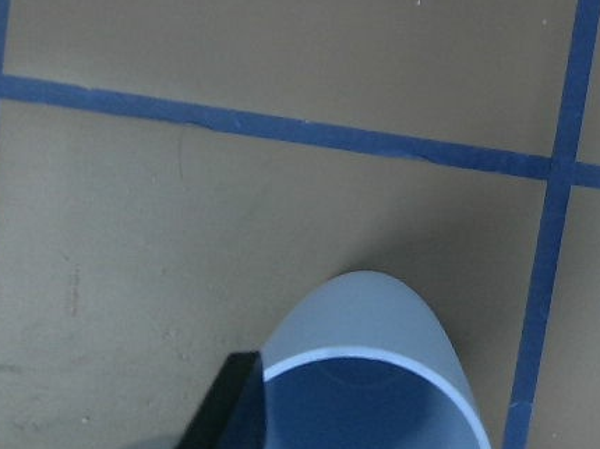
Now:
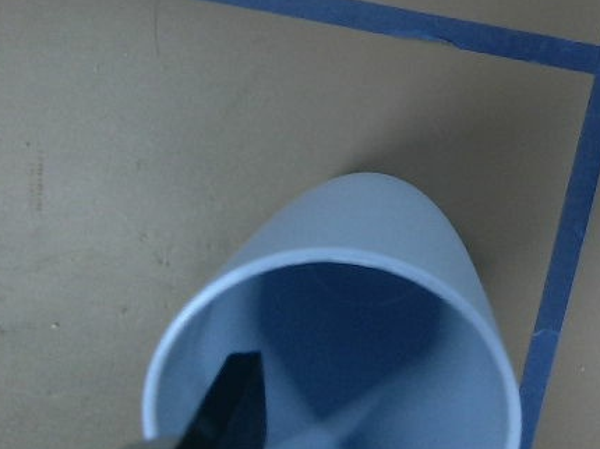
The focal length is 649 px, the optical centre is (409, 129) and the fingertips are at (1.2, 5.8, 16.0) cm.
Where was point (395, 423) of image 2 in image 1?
out of view
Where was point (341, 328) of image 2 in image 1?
[342, 411]
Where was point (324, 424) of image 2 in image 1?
out of view
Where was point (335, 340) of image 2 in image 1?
[338, 422]
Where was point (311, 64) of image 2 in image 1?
[312, 181]
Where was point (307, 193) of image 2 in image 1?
[311, 292]
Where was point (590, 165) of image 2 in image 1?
[549, 257]
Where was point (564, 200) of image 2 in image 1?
[529, 287]
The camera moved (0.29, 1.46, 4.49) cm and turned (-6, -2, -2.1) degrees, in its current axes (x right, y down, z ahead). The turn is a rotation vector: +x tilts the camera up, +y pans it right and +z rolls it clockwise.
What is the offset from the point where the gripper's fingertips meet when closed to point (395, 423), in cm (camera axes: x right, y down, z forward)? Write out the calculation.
In image 1: out of view, so can't triangulate
Estimated depth ≈ 18.3 cm
Right of the camera = (x - centre x) * depth / focal length = (395 - 409) * 18.3 / 649 = -0.4 cm
Down from the camera = (y - centre y) * depth / focal length = (423 - 129) * 18.3 / 649 = 8.3 cm
From the fingertips = (right, down, depth) - fingertips = (-0.4, 8.3, 18.3) - (1.2, 5.8, 16.0) = (-1.6, 2.5, 2.3) cm
If I closed now, would that point be between the fingertips? no
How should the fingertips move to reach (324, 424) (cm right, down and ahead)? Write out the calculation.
In image 1: out of view, so can't triangulate
Estimated depth ≈ 18.3 cm
Right of the camera = (x - centre x) * depth / focal length = (324 - 409) * 18.3 / 649 = -2.4 cm
Down from the camera = (y - centre y) * depth / focal length = (424 - 129) * 18.3 / 649 = 8.3 cm
From the fingertips = (right, down, depth) - fingertips = (-2.4, 8.3, 18.3) - (1.2, 5.8, 16.0) = (-3.6, 2.5, 2.3) cm
If I closed now, would that point be between the fingertips? no
